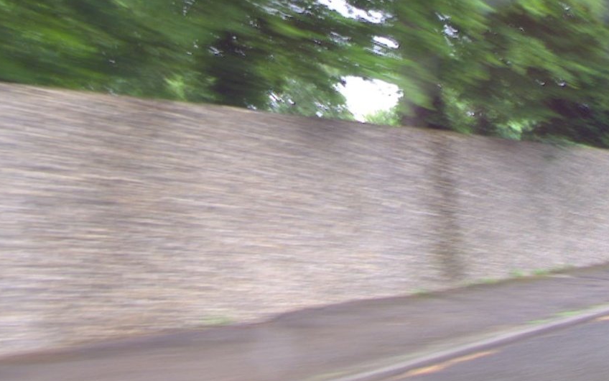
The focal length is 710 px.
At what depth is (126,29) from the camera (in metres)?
8.69

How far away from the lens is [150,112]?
22.2 ft

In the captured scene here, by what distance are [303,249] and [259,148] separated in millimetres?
1271

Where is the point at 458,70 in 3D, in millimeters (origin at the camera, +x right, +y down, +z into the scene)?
(2166, -1667, 10567)

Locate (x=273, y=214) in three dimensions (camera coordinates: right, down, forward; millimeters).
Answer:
(-355, 256, 8001)

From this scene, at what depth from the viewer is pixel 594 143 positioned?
14.4 m

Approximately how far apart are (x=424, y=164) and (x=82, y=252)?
5.47 metres

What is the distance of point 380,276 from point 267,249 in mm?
2099

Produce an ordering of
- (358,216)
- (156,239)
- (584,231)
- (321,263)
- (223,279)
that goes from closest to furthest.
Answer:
(156,239) < (223,279) < (321,263) < (358,216) < (584,231)

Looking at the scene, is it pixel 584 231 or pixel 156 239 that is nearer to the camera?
pixel 156 239

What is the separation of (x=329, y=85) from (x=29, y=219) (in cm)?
376

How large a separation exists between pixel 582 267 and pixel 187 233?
8793mm

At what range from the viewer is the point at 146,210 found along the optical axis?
22.0ft

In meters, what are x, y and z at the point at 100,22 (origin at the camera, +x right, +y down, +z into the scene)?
(-2.46, -1.95, 8.34)

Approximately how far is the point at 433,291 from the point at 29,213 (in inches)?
229

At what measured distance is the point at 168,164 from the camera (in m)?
6.93

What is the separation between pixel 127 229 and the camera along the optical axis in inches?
258

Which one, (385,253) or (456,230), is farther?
(456,230)

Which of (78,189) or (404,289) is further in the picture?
(404,289)

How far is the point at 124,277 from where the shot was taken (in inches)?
255

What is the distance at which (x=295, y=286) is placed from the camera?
8.17 metres

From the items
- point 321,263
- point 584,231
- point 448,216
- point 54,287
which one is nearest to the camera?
point 54,287

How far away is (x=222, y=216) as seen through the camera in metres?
7.39
